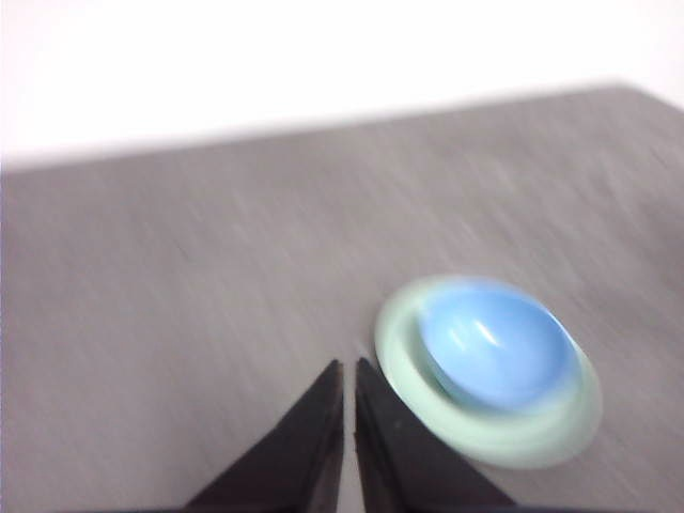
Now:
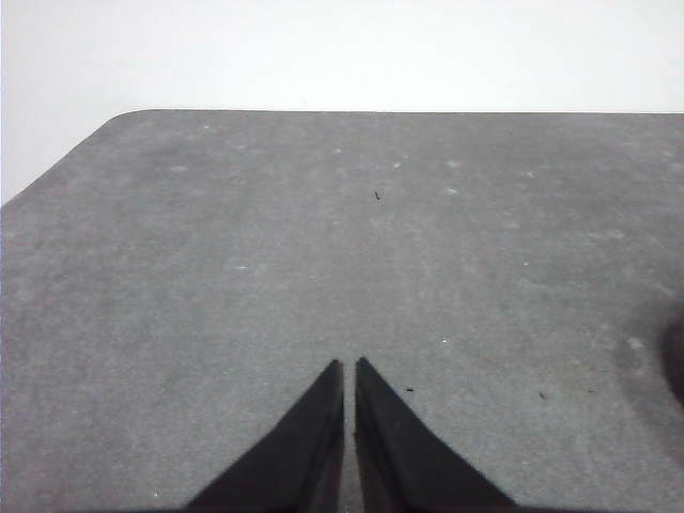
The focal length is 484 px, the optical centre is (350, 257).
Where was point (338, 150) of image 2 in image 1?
[133, 195]
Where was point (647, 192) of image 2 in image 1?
[372, 203]
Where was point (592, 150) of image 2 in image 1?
[339, 163]
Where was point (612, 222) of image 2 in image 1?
[347, 237]
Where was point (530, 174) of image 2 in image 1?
[294, 198]
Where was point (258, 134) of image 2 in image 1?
[51, 187]
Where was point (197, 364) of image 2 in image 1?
[63, 437]
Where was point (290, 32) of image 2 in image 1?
[59, 84]
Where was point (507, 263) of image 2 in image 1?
[276, 291]
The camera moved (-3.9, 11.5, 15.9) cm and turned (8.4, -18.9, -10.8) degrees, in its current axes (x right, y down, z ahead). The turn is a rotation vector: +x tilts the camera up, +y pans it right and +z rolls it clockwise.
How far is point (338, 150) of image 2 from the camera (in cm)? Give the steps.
Same point in image 1: (133, 195)
Lens distortion: small
Without the rotation = (133, 195) rotated by (-8.4, 18.9, 10.8) degrees = (314, 247)
Parallax in y = 247 - 150 = 97 px
Pixels from centre = 247 - 257 = -10 px
Depth = (focal length * move down - pixels from centre * move ahead) / parallax = (484 * 11.5 - (-10) * 15.9) / 97 = (5566 - (-159)) / 97 = 5725 / 97 = 59.0 cm
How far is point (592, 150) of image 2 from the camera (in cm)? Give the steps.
Same point in image 1: (339, 163)
Lens distortion: small
Without the rotation = (339, 163) rotated by (-8.4, 18.9, 10.8) degrees = (514, 247)
Parallax in y = 247 - 150 = 97 px
Pixels from centre = 247 - 257 = -10 px
Depth = (focal length * move down - pixels from centre * move ahead) / parallax = (484 * 11.5 - (-10) * 15.9) / 97 = (5566 - (-159)) / 97 = 5725 / 97 = 59.0 cm
